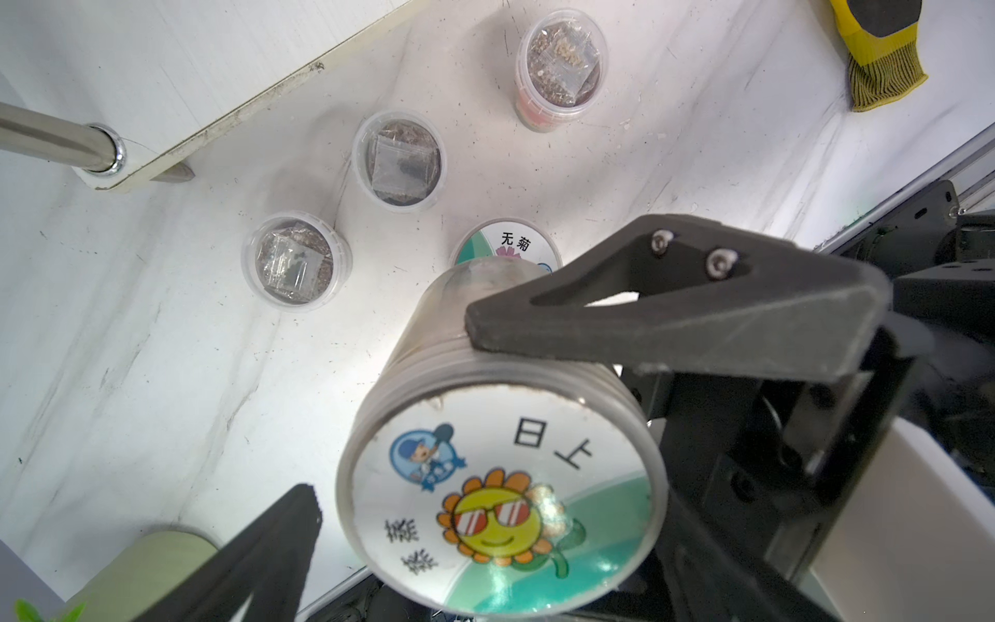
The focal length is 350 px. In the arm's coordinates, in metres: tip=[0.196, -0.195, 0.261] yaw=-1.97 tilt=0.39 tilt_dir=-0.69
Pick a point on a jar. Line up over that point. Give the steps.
Jar: pixel (500, 485)
Spot straight below the gripper: (489, 504)
Error right in the picture ≈ 0.002 m
Error up in the picture ≈ 0.012 m
Picture right, in the arm's axes = (cos(yaw), sin(yaw)) = (cos(-1.97), sin(-1.97)) = (-0.389, -0.921)
Picture up, in the arm's axes = (-sin(yaw), cos(yaw)) = (0.921, -0.389)
Move = error right × picture right + error up × picture up = 0.002 × (-0.389, -0.921) + 0.012 × (0.921, -0.389) = (0.010, -0.007) m
New position = tip + move = (0.196, -0.195) + (0.010, -0.007) = (0.206, -0.202) m
Distance to move = √(0.010² + (-0.007)²) = 0.012 m
Lined up already (within 0.02 m)? 0.012 < 0.02, so yes
